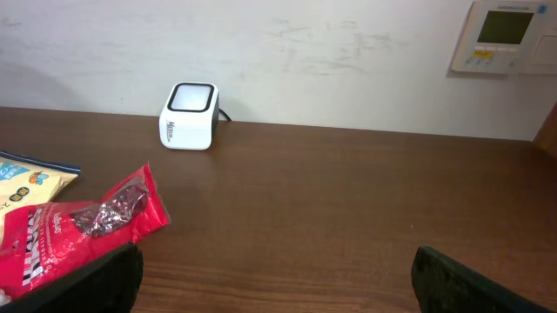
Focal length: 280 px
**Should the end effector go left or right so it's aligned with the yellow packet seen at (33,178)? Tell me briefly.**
Left, judging by the image.

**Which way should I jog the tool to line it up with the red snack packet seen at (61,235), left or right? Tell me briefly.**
Left.

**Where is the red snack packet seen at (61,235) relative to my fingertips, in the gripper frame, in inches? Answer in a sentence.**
Go 8.2in left, 4.4in down and 5.5in forward.

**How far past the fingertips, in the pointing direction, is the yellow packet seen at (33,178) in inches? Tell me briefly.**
8.7in in the pointing direction.

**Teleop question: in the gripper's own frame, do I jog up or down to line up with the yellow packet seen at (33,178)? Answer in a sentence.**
You'd move down.

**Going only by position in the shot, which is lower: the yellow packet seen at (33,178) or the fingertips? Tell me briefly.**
The fingertips are lower in the shot.

